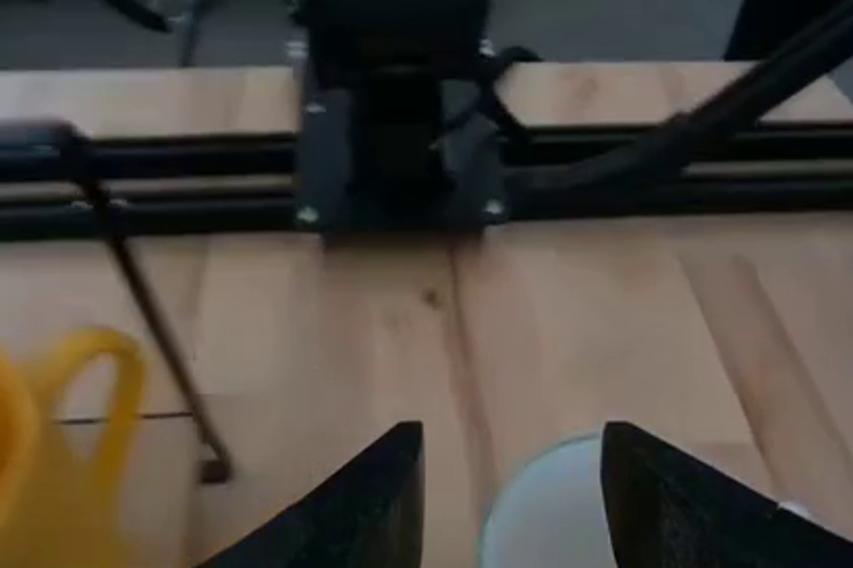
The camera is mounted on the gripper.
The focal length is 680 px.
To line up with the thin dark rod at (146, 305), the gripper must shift left.
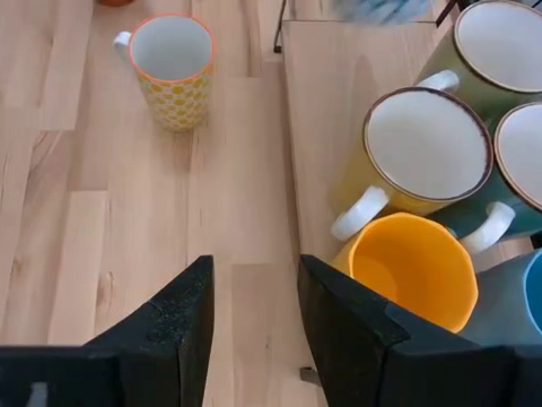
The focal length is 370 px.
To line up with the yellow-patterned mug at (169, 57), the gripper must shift left.
